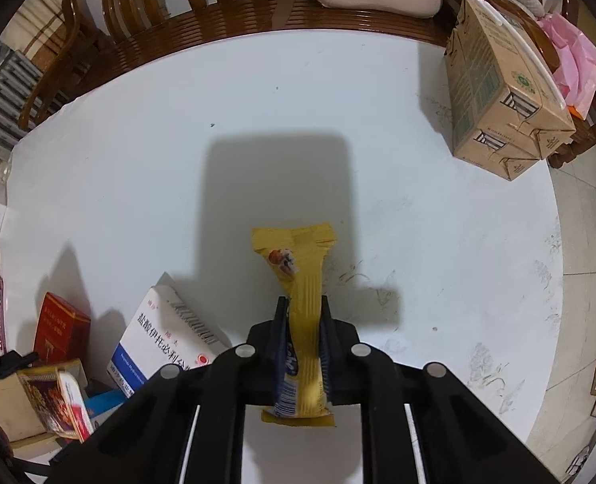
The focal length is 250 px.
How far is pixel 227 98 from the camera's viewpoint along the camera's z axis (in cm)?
16.3

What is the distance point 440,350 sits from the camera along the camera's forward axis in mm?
114

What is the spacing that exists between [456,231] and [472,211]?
0.020 m

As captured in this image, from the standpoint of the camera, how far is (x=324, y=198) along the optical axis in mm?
139

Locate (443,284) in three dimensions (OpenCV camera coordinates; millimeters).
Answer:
(83, 24, 121)

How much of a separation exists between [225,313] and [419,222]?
12.3 cm

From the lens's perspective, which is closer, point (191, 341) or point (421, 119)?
point (191, 341)

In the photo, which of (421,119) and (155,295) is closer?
(155,295)

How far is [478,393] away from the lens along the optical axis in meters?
0.103

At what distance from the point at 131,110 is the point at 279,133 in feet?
0.568

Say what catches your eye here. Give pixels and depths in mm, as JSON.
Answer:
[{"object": "table", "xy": [263, 128], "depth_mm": 153}, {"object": "yellow wrapper", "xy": [303, 292], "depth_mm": 104}]

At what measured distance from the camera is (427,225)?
128 millimetres

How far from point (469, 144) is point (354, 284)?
112mm

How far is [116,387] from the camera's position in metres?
0.113

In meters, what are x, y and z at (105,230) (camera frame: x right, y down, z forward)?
(-0.158, -0.010, 0.156)

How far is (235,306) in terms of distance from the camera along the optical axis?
133mm

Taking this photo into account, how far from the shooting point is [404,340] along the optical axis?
0.118 m

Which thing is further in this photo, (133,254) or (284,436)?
(133,254)
